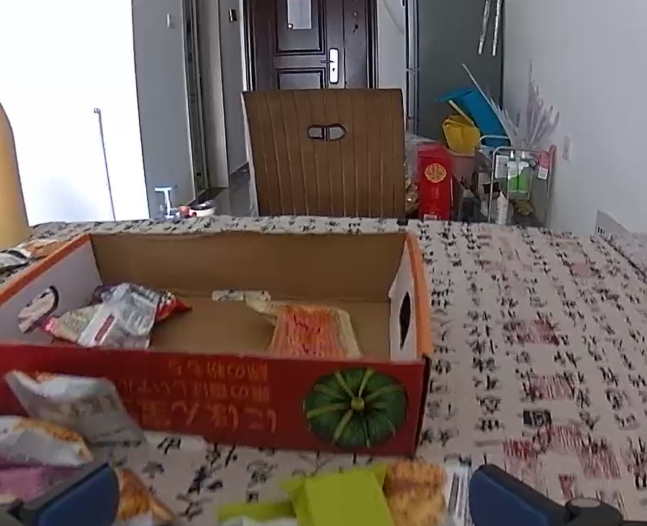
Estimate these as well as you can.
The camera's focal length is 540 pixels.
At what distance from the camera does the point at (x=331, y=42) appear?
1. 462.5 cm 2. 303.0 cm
1

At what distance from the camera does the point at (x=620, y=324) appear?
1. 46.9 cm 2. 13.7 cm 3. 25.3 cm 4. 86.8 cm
1

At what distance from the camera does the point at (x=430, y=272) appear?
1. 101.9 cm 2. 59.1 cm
2

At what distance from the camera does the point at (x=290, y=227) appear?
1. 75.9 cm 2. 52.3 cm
1

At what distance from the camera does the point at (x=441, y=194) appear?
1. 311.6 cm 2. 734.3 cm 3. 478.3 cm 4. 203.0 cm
4

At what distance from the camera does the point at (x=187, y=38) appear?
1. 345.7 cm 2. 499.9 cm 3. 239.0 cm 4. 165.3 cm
1

